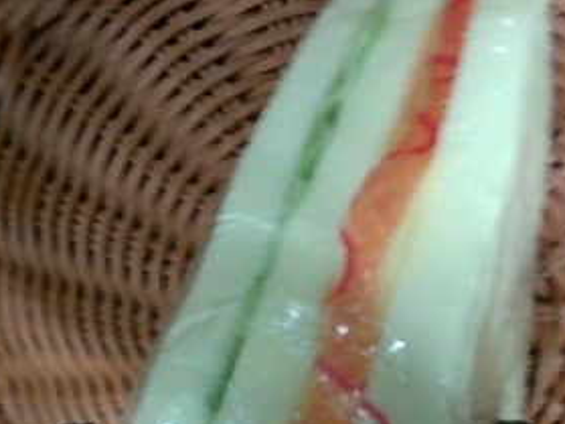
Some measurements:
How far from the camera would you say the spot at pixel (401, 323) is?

12.9 cm

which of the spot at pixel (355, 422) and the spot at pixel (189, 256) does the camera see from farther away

The spot at pixel (189, 256)

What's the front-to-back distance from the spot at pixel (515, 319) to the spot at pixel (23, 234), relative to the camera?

6.0 cm

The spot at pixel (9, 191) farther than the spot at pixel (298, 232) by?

7.1 cm

